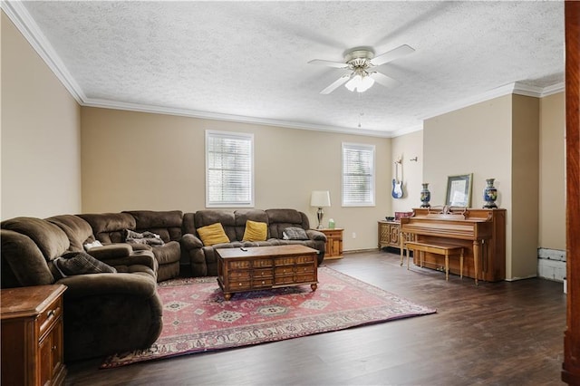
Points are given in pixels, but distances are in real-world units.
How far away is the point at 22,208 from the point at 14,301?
1.48m

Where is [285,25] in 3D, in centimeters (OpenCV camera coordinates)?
(-4, -152, 286)

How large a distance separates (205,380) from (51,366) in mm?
913

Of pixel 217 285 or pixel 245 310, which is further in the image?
pixel 217 285

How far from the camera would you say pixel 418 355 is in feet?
7.84

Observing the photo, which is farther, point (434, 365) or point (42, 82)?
point (42, 82)

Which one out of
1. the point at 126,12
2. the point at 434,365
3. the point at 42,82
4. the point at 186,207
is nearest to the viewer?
the point at 434,365

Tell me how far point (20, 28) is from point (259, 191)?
4192 millimetres

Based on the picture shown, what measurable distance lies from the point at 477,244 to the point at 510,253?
64 centimetres

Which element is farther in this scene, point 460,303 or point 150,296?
point 460,303

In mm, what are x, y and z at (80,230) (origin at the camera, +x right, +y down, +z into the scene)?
(-2360, 423, 3535)

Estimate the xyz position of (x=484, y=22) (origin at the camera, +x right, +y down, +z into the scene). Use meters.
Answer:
(1.75, -1.54, 2.83)

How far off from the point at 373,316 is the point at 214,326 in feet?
5.09

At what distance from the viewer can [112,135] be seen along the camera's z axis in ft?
17.1

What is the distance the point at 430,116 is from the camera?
5801 millimetres

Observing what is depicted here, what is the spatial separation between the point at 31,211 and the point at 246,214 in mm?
3300

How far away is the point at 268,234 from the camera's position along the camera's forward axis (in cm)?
590

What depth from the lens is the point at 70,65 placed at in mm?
3730

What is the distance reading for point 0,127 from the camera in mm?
2418

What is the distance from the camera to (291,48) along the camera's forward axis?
10.8 feet

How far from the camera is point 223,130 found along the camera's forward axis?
6.00 metres

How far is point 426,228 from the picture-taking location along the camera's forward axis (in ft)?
16.7

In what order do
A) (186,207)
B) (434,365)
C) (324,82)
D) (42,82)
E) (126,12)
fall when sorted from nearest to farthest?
1. (434,365)
2. (126,12)
3. (42,82)
4. (324,82)
5. (186,207)
